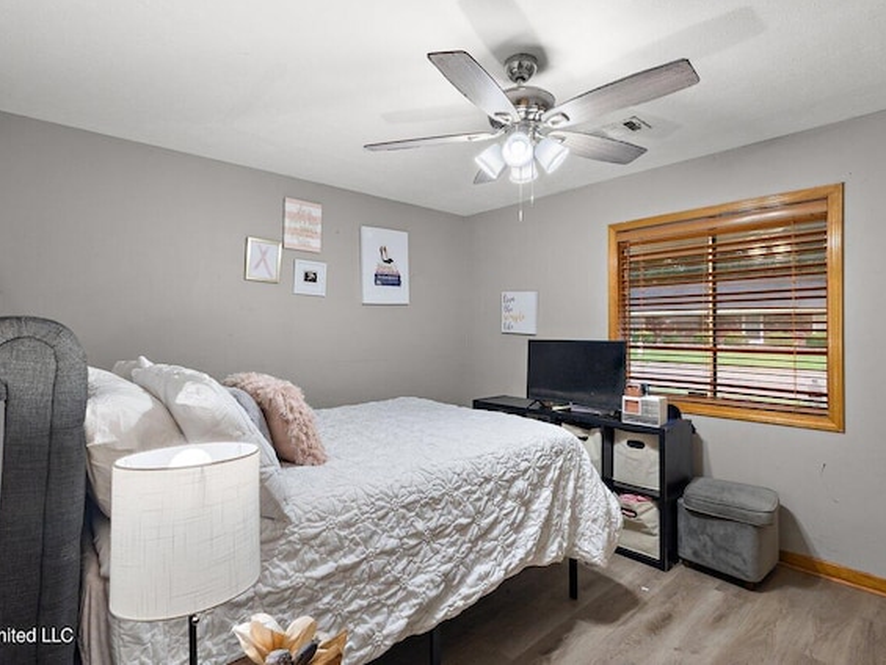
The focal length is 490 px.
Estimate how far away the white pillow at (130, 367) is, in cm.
227.1
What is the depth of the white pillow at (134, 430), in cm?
130.3
